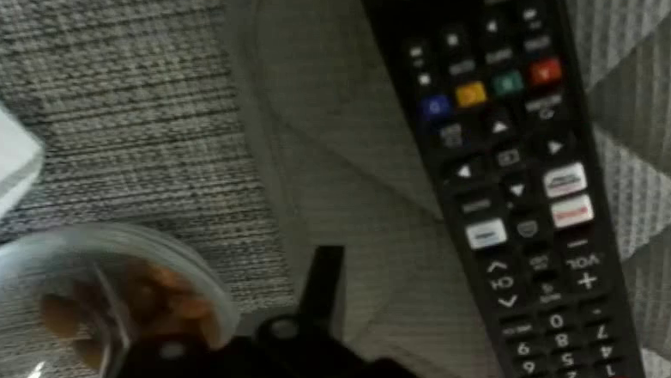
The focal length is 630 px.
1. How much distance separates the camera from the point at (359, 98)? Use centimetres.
17.5 centimetres, roughly.
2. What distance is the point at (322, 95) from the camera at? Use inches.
Maybe 6.9 inches.
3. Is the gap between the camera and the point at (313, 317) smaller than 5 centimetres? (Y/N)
N
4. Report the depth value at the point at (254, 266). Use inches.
Estimated at 8.7 inches.
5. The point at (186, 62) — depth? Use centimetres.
The depth is 18.3 centimetres.
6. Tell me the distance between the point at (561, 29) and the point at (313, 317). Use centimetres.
roughly 8.4 centimetres
